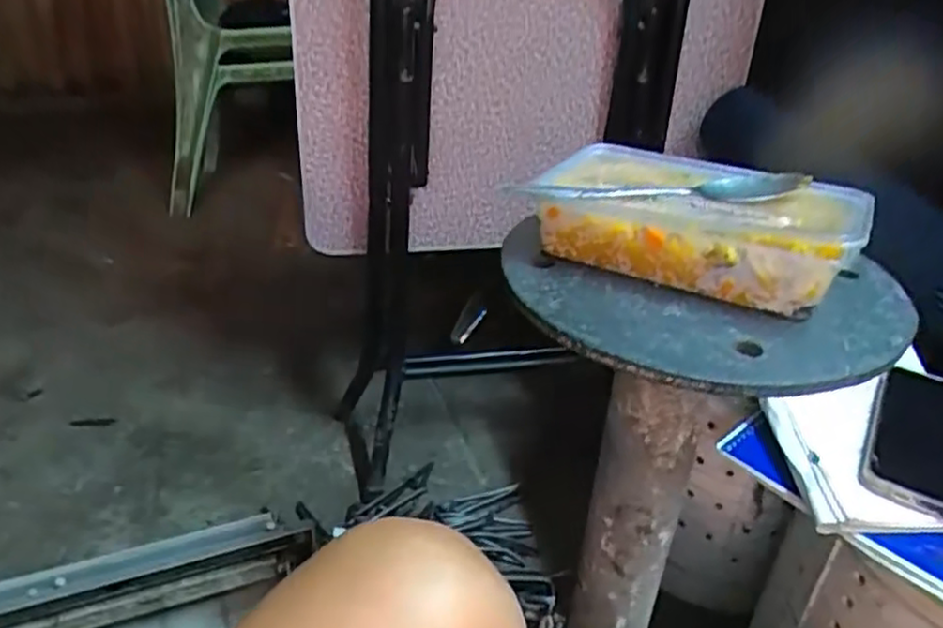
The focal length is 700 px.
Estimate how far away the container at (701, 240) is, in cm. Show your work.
Endpoints: (526, 188), (860, 251)
Real size ≈ 19.1 cm
Size in the image = √((860 − 526)² + (251 − 188)²) = 340 px
Depth = focal length × real size / size in the image = 700 × 19.1 / 340 = 39.3 cm
